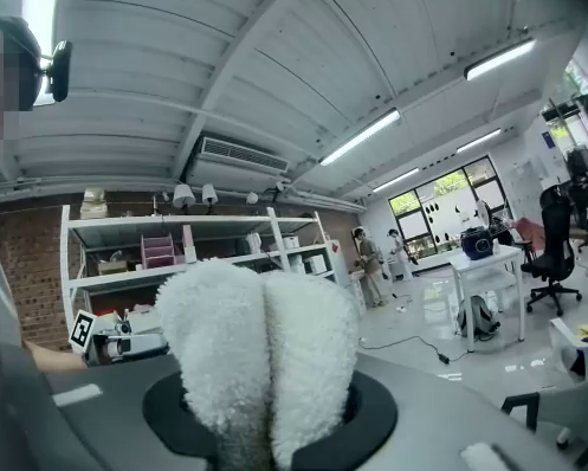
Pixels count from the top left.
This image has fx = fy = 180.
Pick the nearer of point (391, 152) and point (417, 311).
Point (417, 311)
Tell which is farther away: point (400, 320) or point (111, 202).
Point (400, 320)
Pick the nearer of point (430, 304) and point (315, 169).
Point (430, 304)
